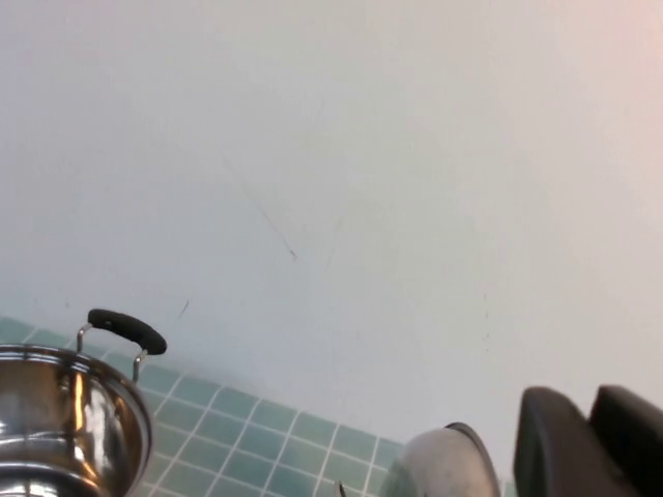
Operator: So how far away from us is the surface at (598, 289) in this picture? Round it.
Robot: Looks like 0.58 metres.
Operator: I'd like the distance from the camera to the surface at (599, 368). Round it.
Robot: Approximately 0.63 metres.
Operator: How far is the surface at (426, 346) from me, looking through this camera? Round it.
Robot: It's roughly 0.67 metres from the lens.
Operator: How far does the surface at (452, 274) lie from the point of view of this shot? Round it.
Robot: 0.62 metres.
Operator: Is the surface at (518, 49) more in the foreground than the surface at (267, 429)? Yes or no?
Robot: Yes
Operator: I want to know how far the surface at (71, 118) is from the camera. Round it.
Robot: I'd say 0.63 metres.
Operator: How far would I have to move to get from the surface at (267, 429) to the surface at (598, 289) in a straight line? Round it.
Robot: Best guess: 0.37 metres.
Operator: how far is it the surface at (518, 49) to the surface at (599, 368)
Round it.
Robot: They're about 0.32 metres apart.
